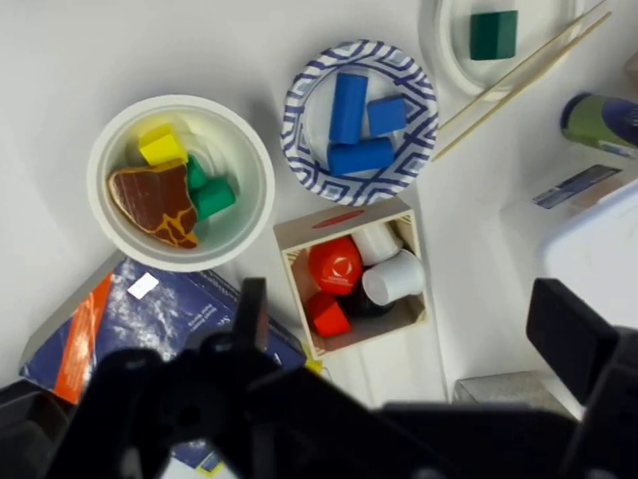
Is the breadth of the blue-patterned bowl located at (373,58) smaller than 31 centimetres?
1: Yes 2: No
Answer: 1: Yes
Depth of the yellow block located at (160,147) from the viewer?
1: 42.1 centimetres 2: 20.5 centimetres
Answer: 1: 42.1 centimetres
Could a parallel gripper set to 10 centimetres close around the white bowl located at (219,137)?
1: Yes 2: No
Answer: 2: No
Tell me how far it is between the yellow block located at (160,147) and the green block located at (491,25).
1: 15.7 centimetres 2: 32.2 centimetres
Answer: 2: 32.2 centimetres
